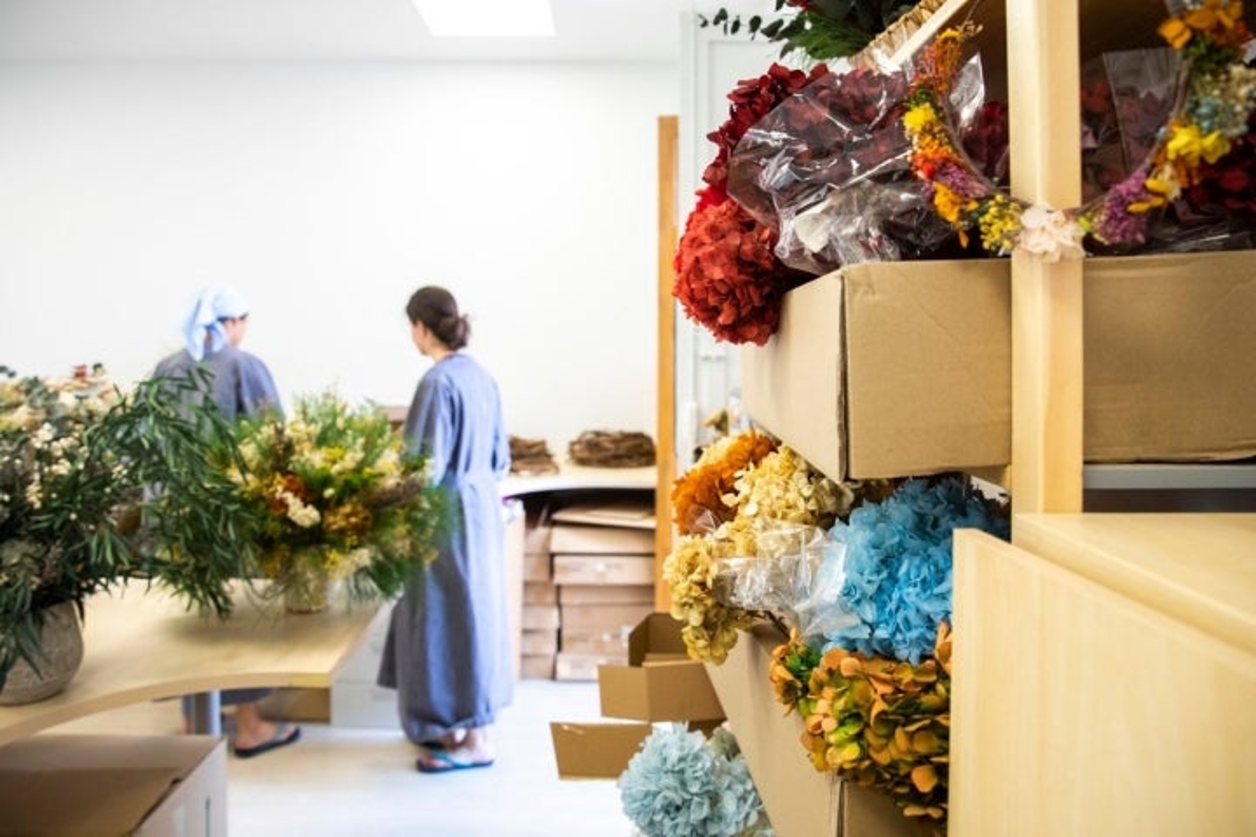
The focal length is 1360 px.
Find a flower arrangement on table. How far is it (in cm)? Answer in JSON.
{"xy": [334, 501], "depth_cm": 317.9}
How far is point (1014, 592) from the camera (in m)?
1.605
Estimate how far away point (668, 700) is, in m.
2.626
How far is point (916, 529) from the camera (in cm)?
192.9
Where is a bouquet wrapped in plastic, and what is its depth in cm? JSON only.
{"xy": [843, 171], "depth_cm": 197.4}
